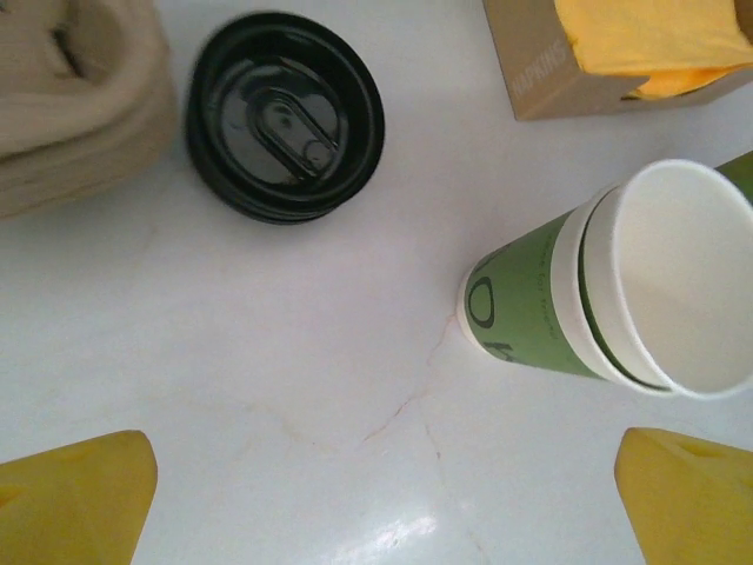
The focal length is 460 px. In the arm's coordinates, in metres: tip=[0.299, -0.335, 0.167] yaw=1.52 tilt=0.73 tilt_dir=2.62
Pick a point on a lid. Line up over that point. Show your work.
Lid: pixel (286, 117)
Where the gripper would land: (271, 404)
Offset right in the image ~ -0.003 m
Offset up in the image ~ 0.136 m
Image right, in the arm's axes = (cos(yaw), sin(yaw)) = (cos(1.52), sin(1.52)) = (0.051, 0.999)
Image up, in the arm's axes = (-sin(yaw), cos(yaw)) = (-0.999, 0.051)
Move = offset right * image right + offset up * image up = -0.003 * (0.051, 0.999) + 0.136 * (-0.999, 0.051) = (-0.136, 0.004) m
Goal = tip + move = (0.299, -0.335) + (-0.136, 0.004) = (0.163, -0.331) m
Distance to move = sqrt((-0.136)**2 + 0.004**2) = 0.136 m
Lined up before moving (within 0.02 m)? 0.136 >= 0.02, so no
